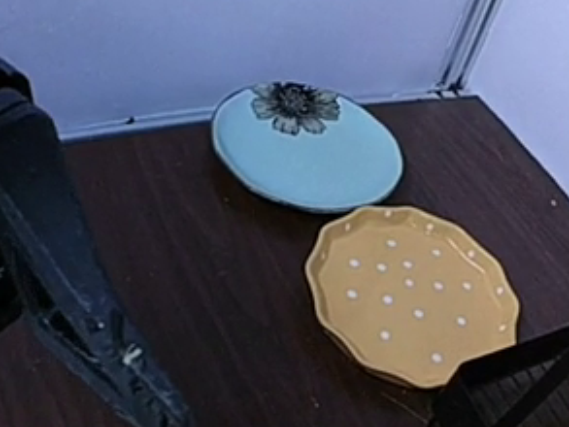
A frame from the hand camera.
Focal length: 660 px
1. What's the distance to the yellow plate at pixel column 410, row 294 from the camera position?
approx. 22.4 inches
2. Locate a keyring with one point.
not in frame
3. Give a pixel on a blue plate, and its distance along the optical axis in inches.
column 303, row 146, 26.9 inches
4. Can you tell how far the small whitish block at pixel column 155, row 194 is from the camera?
can't see any small whitish block
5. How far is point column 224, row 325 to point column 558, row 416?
approx. 11.5 inches
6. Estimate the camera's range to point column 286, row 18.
approx. 28.5 inches
